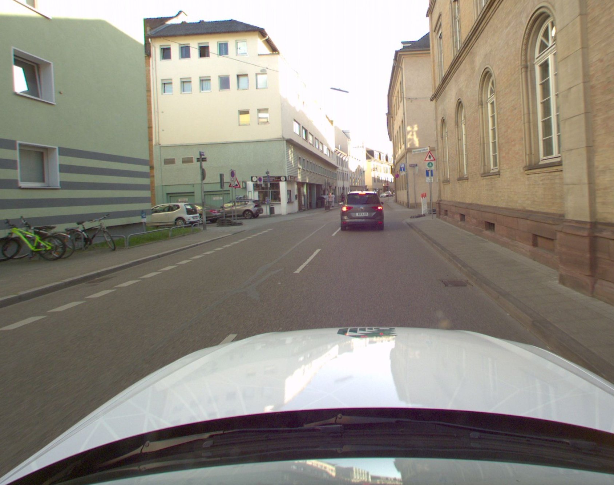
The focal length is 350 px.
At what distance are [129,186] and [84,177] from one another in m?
2.29

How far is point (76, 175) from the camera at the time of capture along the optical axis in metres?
13.5

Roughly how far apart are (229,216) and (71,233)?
46.6ft

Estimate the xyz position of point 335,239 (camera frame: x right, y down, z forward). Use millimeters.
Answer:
(1026, -109, 11914)

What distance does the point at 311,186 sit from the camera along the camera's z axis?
143ft

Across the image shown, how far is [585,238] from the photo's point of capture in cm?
405

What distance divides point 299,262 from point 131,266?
462 cm

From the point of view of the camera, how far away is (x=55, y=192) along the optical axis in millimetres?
12792

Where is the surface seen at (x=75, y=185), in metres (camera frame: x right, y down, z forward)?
(-7.85, -2.06, 13.51)

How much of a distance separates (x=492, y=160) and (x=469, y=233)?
2.46 metres

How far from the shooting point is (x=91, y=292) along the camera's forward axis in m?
7.44

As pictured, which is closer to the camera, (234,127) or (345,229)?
(345,229)

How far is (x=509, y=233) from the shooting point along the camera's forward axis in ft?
24.3

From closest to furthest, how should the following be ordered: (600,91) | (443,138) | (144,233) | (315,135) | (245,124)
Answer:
(600,91)
(443,138)
(144,233)
(245,124)
(315,135)

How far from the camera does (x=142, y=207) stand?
673 inches

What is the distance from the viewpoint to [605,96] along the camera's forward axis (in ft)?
11.7

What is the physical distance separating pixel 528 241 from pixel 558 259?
6.57 ft

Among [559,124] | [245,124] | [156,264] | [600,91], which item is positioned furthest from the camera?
[245,124]

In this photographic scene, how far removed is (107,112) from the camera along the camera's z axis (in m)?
14.7

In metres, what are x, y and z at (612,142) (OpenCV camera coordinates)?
(3.63, -1.14, 3.57)

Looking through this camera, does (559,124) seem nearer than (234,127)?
Yes

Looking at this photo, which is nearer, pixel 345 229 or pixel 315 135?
pixel 345 229

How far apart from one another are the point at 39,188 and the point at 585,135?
578 inches
